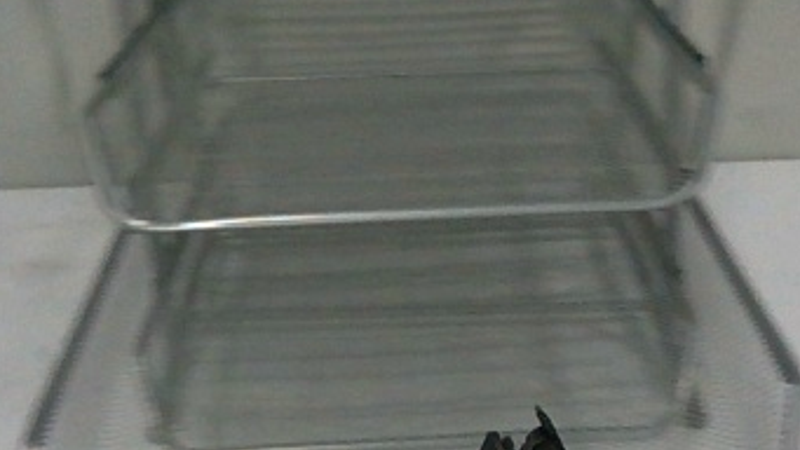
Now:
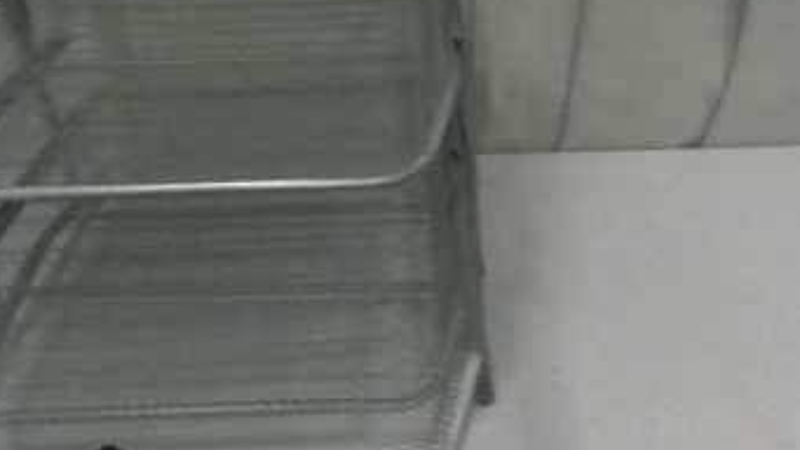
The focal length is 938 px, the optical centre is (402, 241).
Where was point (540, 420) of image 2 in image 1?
hidden
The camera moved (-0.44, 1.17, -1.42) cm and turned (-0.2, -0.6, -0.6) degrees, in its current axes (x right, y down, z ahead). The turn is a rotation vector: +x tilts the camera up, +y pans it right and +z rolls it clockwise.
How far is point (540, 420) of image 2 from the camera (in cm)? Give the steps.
Same point in image 1: hidden, so can't triangulate
Depth ≈ 49.0 cm
